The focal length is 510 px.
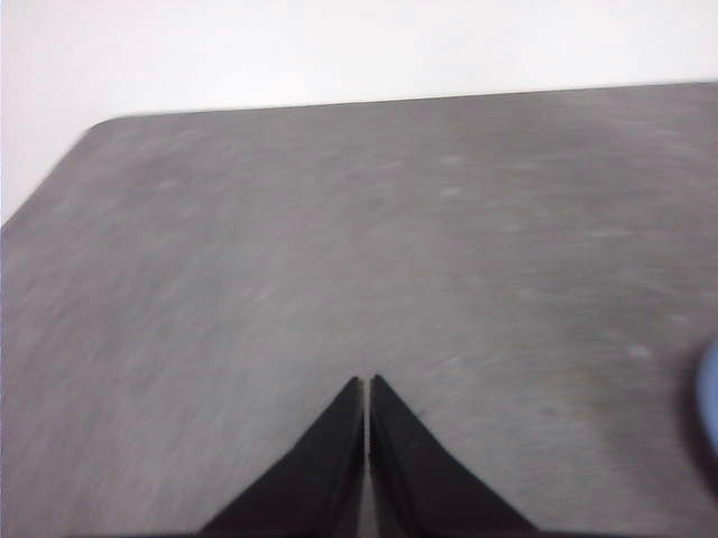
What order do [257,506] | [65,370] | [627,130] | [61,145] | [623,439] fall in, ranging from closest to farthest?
[257,506], [623,439], [65,370], [627,130], [61,145]

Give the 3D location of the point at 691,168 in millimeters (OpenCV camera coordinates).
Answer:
(334, -104, 528)

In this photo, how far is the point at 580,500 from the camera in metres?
0.251

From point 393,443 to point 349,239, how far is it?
36.0 centimetres

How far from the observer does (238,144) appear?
2.018ft

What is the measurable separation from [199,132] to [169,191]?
0.151 m

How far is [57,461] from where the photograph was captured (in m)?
0.280

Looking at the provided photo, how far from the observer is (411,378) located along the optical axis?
0.317m

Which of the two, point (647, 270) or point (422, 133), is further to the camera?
point (422, 133)

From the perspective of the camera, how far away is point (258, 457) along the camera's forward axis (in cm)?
27.8

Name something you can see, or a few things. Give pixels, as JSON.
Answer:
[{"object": "plate", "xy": [709, 405]}]

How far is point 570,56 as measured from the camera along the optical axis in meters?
0.702

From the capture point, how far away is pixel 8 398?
0.317 metres

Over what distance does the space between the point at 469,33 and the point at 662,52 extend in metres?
0.279

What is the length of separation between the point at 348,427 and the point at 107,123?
716 millimetres

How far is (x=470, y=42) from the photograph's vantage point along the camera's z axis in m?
0.677

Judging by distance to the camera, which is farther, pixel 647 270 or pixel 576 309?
pixel 647 270

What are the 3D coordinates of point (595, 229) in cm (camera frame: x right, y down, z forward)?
(19.7, -3.5, 44.3)
